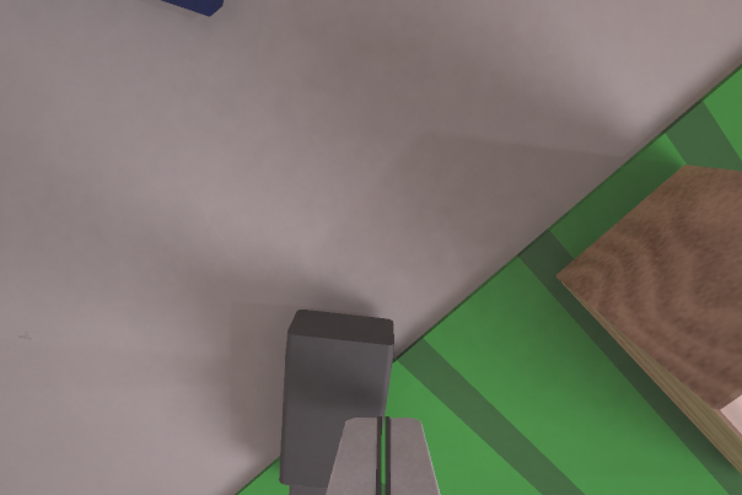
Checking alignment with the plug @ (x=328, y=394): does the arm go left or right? Left.
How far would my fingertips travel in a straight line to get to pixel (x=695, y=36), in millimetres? Around 94mm.
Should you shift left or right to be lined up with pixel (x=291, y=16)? Left.
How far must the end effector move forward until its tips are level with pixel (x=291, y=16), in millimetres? Around 19mm.
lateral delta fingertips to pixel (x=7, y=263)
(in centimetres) Left by 8.2cm.
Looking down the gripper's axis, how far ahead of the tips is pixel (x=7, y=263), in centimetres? Around 1.8cm.
